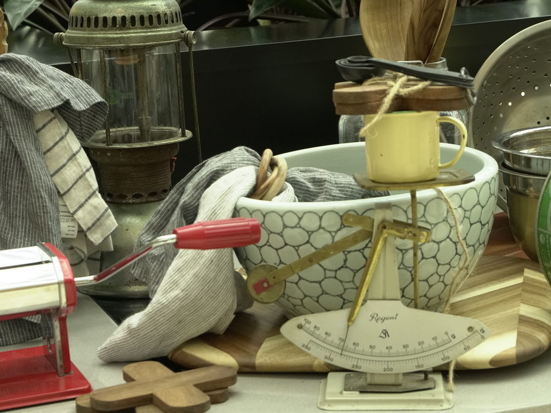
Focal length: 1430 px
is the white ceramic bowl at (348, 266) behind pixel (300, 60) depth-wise nope
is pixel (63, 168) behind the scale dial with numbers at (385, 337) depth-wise yep
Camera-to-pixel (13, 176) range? 1.35 meters
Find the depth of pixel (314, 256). 1.21 meters
